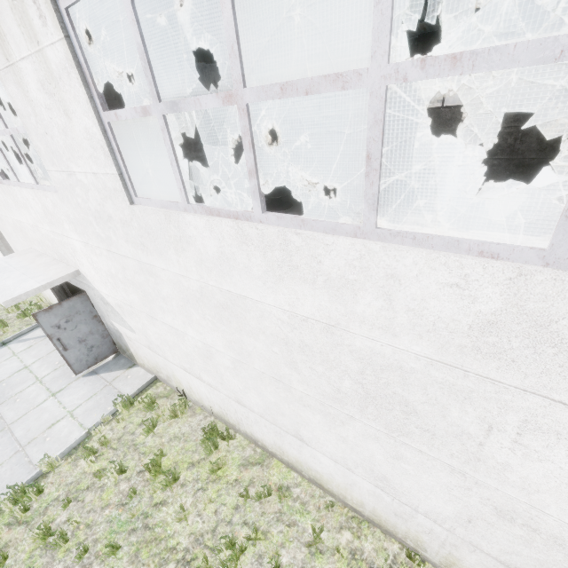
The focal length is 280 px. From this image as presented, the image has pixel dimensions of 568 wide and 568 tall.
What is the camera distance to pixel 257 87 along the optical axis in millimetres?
2131

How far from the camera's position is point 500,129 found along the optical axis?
525 inches

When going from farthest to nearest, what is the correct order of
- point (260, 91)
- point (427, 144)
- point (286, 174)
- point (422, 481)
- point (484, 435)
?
point (286, 174) > point (427, 144) > point (422, 481) > point (484, 435) > point (260, 91)

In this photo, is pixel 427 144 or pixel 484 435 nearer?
pixel 484 435

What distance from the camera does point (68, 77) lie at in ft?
10.8

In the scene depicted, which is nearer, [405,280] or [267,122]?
[405,280]

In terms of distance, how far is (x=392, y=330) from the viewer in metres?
2.46

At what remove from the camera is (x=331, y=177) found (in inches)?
671

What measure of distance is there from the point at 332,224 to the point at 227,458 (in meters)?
5.44

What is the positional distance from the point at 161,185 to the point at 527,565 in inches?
626

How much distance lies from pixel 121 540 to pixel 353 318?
222 inches

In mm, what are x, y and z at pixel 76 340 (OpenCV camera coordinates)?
(-5570, 1515, 7633)

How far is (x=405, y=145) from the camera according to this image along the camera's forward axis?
1585 centimetres

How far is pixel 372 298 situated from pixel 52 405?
344 inches

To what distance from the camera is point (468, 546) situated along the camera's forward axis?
3406 mm

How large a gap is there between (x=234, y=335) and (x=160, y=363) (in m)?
3.74

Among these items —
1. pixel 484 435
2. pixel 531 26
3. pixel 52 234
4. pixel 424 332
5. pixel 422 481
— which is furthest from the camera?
pixel 531 26

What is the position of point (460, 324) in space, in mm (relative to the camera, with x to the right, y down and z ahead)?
(1296, 297, 2090)

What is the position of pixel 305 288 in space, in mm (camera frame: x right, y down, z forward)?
(215, 48, 2811)

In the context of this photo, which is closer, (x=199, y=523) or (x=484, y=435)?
(x=484, y=435)

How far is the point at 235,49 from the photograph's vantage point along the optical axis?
2084 millimetres

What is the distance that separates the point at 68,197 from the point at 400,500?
7.03 meters

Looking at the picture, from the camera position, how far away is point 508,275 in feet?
5.77
